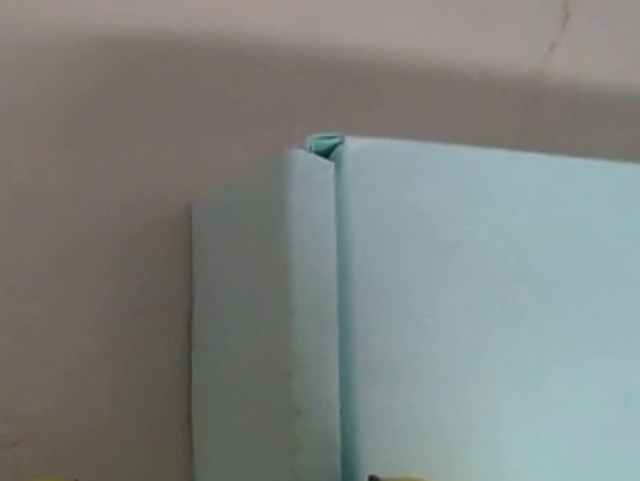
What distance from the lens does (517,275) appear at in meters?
0.119

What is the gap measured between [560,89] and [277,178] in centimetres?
9.4

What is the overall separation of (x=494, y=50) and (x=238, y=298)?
87 mm

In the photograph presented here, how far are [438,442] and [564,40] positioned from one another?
0.108m

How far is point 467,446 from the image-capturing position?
4.35 inches

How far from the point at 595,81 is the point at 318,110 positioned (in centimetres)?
7.1

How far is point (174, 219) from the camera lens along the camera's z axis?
5.21 inches

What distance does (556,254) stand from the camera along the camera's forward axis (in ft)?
0.406

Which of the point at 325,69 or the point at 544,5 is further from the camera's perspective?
the point at 544,5

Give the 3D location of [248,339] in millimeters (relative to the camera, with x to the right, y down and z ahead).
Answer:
(-10, 14, 112)

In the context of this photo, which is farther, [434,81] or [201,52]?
[434,81]

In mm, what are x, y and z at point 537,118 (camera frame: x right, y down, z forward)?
(45, -25, 175)

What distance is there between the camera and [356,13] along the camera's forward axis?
0.156 m

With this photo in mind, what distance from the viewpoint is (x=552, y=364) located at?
0.392 feet

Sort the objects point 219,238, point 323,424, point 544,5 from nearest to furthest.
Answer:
point 323,424, point 219,238, point 544,5

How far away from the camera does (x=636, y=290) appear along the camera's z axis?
131 millimetres

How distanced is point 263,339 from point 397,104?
0.067m

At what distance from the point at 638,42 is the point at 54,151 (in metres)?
0.137

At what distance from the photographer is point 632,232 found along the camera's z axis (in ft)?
0.437

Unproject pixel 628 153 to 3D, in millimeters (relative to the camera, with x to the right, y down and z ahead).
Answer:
(67, -19, 186)

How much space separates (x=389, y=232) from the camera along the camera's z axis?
110 mm

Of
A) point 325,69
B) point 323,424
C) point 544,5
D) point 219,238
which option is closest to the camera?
point 323,424
